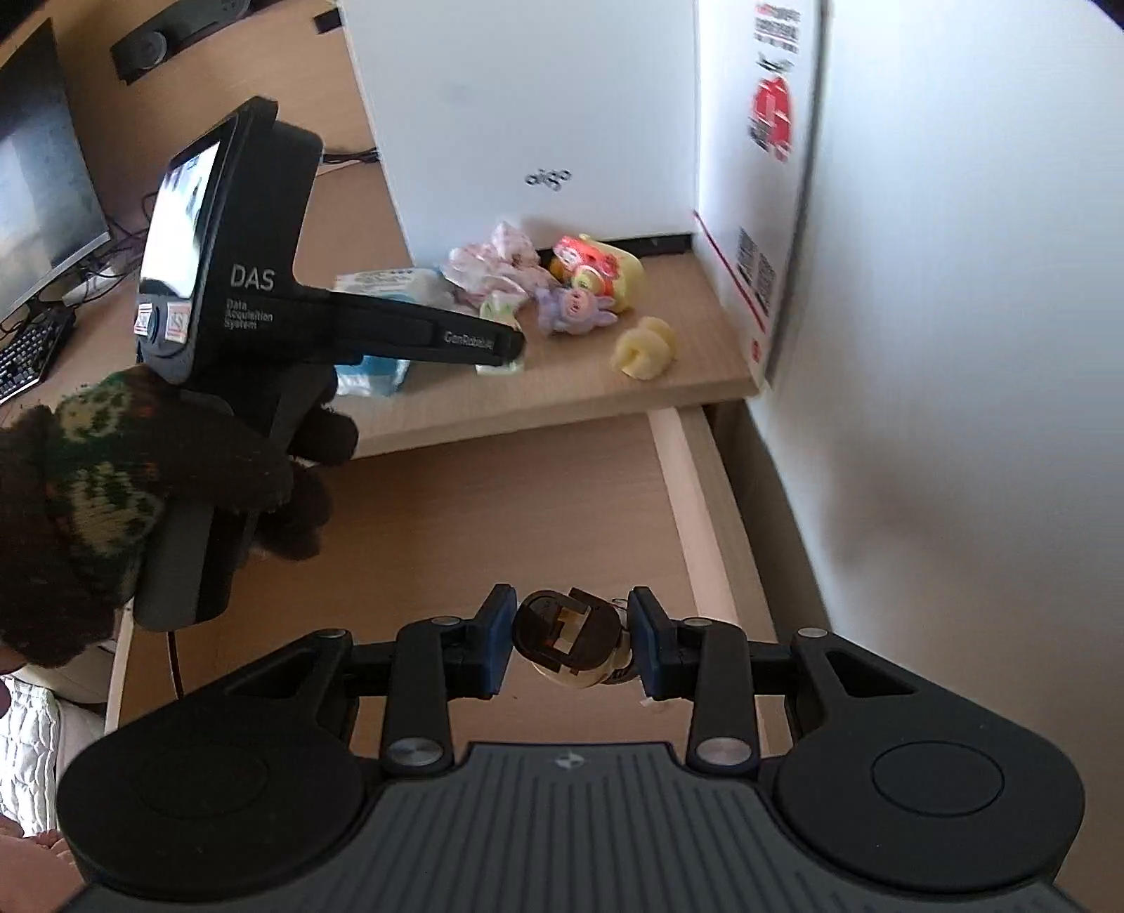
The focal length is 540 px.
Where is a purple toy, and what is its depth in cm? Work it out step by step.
Position in the image: (571, 312)
Edge pixels: (538, 311), (611, 311)
Span in pixels = 611 - 538 = 73 px
Physical span: about 4.4 cm
Distance = focal length * physical span / span in pixels = 540 * 4.4 / 73 = 32.5 cm
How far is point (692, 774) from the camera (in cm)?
5.4
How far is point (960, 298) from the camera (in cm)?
11.6
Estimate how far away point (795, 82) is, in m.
0.16
